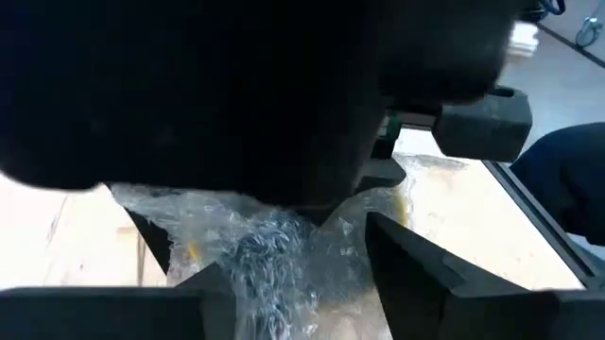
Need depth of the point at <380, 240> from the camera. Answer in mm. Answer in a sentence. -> The distance from the camera to the point at <380, 240> is 92 millimetres.
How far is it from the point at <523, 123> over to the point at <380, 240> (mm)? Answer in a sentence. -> The direct distance between the point at <523, 123> and the point at <380, 240> works out to 57 millimetres.
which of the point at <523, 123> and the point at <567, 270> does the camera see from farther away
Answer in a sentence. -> Of the point at <523, 123> and the point at <567, 270>, the more remote from the camera is the point at <567, 270>.
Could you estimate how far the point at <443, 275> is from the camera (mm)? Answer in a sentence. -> The point at <443, 275> has a depth from the camera of 63 millimetres.
